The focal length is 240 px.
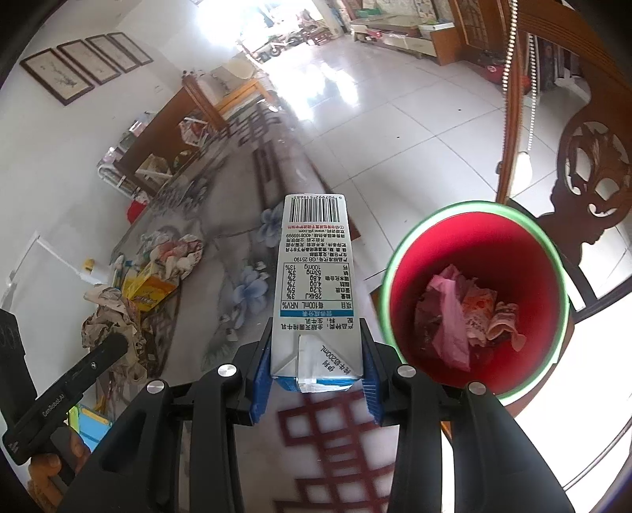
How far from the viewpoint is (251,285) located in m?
0.280

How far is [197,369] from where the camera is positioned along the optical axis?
0.894ft

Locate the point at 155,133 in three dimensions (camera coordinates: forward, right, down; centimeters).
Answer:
(57.1, -52.0, -42.8)

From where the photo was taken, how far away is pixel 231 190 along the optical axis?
398mm

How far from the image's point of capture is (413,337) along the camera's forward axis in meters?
0.363

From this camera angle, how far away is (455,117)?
114.1cm

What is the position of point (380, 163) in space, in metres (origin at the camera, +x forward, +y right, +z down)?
(1.258, 0.363, -0.577)

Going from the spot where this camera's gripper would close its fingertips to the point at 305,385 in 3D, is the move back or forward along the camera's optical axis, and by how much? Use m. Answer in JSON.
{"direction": "back", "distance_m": 0.032}

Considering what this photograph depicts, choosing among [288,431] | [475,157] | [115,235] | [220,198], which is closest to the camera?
[288,431]

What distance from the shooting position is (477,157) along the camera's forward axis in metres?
0.978

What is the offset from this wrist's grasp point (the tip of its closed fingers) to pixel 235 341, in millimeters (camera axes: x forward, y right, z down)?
(130, -94, 50)

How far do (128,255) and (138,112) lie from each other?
1599 mm

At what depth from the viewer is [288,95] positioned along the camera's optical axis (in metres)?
2.370

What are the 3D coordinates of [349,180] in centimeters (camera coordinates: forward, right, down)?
(131.4, 18.7, -48.7)

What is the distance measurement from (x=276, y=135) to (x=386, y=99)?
1636mm

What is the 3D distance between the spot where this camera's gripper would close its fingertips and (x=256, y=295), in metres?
0.157

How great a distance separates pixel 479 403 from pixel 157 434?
0.096 metres

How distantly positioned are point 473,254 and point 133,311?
0.453m

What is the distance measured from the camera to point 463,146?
1043 mm

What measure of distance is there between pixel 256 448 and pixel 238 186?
1.275 feet

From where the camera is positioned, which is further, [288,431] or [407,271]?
[407,271]

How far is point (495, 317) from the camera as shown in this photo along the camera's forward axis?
0.937 feet

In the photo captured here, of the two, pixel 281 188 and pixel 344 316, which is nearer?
pixel 344 316

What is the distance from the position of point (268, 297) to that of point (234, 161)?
33.5cm

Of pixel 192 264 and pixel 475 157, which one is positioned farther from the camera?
pixel 475 157

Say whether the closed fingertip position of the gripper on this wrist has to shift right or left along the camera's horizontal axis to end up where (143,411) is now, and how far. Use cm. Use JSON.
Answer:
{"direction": "left", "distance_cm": 5.4}

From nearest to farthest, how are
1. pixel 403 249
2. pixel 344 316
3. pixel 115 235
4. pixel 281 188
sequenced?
pixel 344 316 < pixel 403 249 < pixel 281 188 < pixel 115 235
